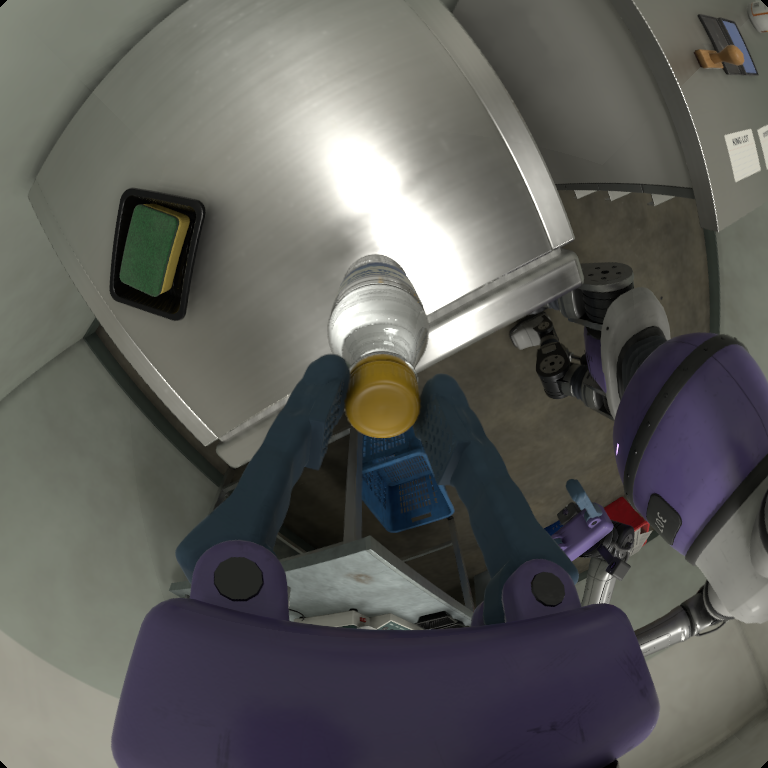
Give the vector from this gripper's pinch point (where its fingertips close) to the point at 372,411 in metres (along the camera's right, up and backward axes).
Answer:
(-0.004, -0.006, 0.007)

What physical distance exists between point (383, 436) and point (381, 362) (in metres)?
0.03

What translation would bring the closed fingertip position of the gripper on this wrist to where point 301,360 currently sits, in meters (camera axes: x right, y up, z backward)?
(-0.099, 0.033, -0.248)

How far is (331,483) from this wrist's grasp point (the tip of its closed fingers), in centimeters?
169.7

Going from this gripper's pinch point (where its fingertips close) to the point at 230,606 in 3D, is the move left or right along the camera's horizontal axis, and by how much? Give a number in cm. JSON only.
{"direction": "left", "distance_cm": 2.6}

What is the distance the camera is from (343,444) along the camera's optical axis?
157.6 centimetres

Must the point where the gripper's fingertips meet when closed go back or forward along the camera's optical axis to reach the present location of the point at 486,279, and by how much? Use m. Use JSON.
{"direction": "forward", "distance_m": 0.206}

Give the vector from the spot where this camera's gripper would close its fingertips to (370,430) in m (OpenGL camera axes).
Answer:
(-0.005, -0.014, 0.003)

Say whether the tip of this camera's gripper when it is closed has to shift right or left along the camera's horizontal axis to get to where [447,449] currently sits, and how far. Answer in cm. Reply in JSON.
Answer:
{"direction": "right", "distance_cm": 2.2}

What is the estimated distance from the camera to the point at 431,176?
0.28 meters

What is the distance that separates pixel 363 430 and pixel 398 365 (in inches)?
1.19

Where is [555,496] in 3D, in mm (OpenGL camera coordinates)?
(1175, -771, -1916)

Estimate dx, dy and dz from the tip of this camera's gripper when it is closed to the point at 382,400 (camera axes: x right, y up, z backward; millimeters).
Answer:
(0, -1, 10)

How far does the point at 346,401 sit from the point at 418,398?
0.03 meters

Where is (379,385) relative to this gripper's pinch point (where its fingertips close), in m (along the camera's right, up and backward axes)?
(-0.001, 0.004, 0.014)

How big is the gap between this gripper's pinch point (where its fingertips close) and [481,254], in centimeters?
26.5

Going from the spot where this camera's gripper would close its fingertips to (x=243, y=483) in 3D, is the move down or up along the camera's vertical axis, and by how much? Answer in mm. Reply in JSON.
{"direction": "down", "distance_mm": 19}

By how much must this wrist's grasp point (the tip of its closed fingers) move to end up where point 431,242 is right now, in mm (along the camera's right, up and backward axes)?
(51, 156, -185)

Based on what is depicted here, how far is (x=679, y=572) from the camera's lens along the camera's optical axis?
1988 millimetres

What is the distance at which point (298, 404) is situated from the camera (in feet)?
0.34
